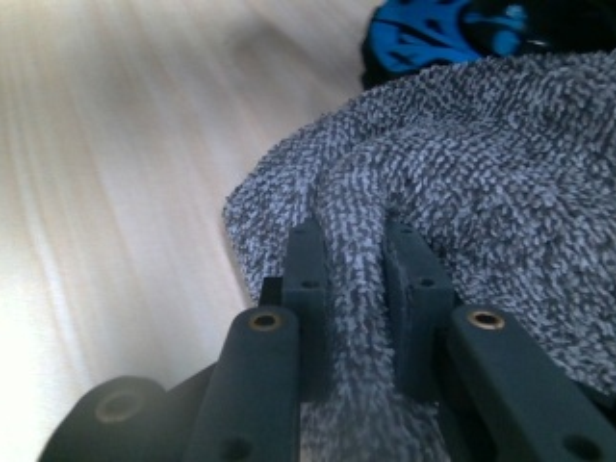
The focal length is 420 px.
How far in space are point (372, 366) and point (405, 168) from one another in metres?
0.057

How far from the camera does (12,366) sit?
0.412 ft

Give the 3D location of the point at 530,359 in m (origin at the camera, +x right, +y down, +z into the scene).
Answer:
(0.032, 0.019, 0.060)

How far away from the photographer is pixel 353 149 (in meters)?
0.128

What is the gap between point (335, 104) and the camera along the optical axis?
0.159 m

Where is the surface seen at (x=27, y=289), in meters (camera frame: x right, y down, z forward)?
(-0.090, 0.019, 0.136)

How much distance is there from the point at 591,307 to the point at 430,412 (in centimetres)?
4.8

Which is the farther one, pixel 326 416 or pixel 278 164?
pixel 278 164

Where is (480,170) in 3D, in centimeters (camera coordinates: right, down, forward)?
(4.5, -1.6, 10.9)

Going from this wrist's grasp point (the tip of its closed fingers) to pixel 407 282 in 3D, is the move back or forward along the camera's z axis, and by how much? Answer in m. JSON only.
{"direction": "back", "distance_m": 0.034}

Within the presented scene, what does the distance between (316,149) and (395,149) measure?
25 mm

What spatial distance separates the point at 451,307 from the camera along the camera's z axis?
75 millimetres

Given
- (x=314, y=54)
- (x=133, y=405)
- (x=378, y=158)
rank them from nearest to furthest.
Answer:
(x=133, y=405)
(x=378, y=158)
(x=314, y=54)

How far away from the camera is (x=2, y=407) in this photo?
12.1 cm

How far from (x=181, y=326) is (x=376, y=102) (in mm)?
93

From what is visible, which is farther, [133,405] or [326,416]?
[326,416]

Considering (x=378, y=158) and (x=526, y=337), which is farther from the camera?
(x=378, y=158)

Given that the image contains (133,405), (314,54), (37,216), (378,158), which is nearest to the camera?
(133,405)

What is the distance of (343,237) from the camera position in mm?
96

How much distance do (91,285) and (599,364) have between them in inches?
5.53

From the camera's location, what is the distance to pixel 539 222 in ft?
0.330

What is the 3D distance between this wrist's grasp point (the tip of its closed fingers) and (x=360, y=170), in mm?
24

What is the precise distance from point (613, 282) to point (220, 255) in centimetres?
10.6

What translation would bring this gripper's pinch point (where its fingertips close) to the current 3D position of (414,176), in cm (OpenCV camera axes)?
(1.9, -2.1, 0.2)

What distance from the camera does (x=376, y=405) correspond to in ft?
0.258

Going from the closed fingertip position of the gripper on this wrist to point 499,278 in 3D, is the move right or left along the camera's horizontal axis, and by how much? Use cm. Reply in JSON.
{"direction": "right", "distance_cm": 3.7}

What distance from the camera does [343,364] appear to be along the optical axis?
8.3 centimetres
